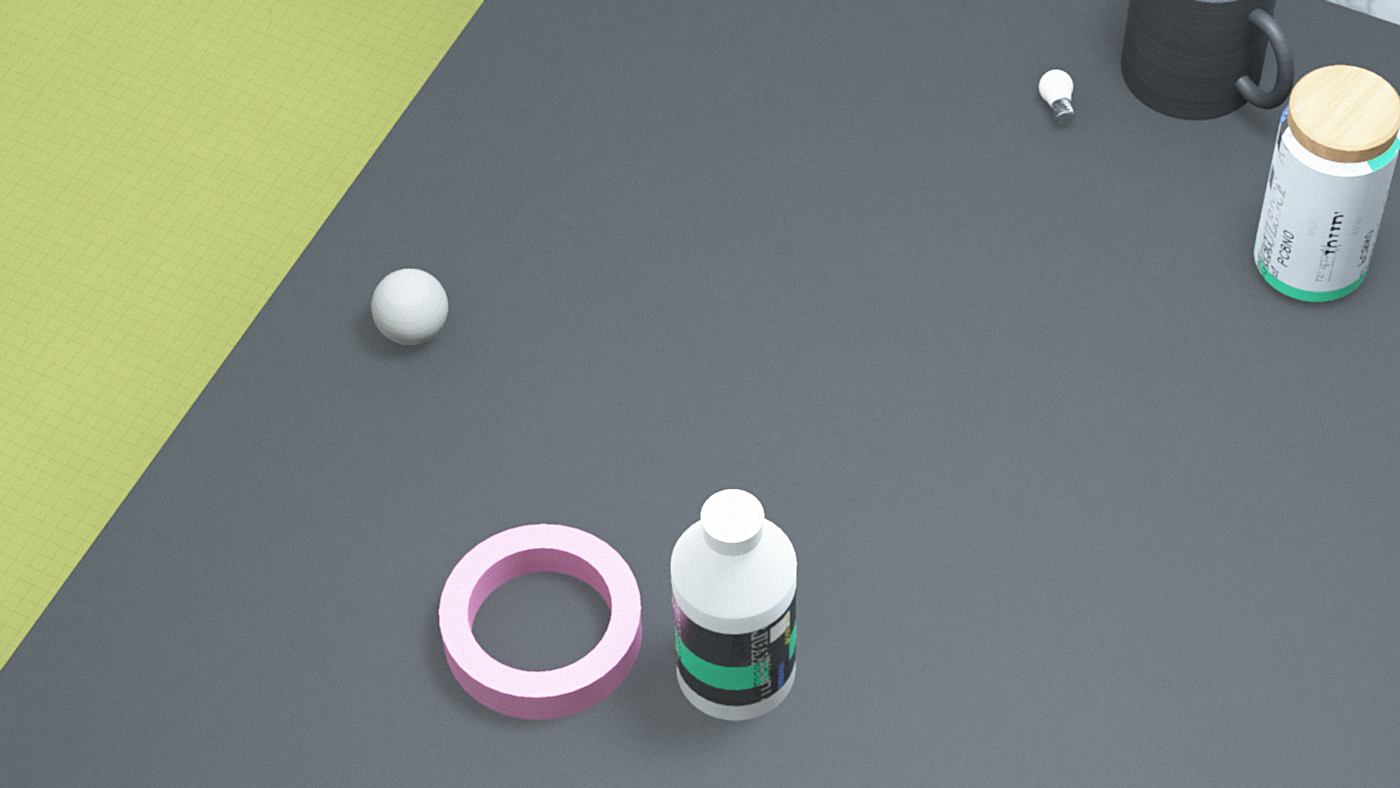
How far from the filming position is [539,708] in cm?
156.1

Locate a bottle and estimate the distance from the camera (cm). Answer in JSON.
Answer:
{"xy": [734, 609], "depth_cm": 148.3}

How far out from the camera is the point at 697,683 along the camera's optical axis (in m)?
1.550

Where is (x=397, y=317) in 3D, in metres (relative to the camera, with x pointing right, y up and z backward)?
(-0.168, 0.042, -1.680)

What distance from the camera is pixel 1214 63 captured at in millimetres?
1753

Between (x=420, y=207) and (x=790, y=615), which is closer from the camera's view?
(x=790, y=615)

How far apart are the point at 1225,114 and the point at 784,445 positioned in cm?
35.2

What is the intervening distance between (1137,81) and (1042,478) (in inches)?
11.10

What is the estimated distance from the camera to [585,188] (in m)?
1.775

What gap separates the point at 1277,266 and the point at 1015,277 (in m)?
0.147

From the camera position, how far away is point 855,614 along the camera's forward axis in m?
1.603

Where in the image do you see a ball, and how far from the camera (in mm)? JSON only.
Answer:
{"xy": [409, 306], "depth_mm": 1679}

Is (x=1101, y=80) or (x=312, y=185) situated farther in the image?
(x=312, y=185)

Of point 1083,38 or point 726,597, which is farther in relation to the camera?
point 1083,38

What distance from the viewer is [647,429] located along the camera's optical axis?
167.5cm

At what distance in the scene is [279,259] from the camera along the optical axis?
2618mm

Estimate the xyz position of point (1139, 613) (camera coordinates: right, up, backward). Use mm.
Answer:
(232, -116, -1600)

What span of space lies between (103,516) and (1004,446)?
40.94 inches

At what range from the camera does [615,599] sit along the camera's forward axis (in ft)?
5.195
